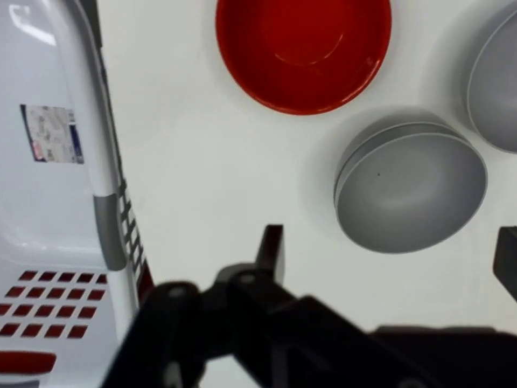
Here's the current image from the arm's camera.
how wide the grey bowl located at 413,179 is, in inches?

6.7 in

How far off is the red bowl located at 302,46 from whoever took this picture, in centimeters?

42.6 cm

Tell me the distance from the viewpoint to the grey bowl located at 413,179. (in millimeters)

510 mm

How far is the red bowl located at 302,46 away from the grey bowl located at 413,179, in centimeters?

21.5 cm

